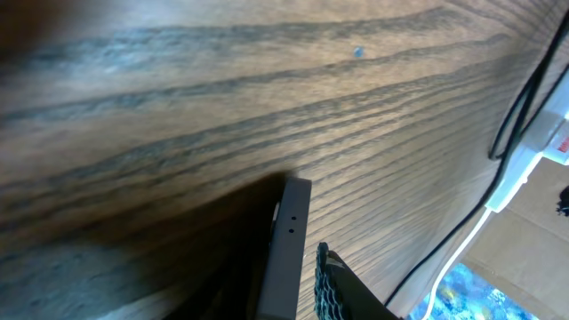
- How deep is the socket near (533, 151) relative to the fingertips, in the gripper's pointing direction?
- 0.263 metres
- Quick one: lateral offset from the jaws to the socket near (533, 151)?
- Right 0.318 metres
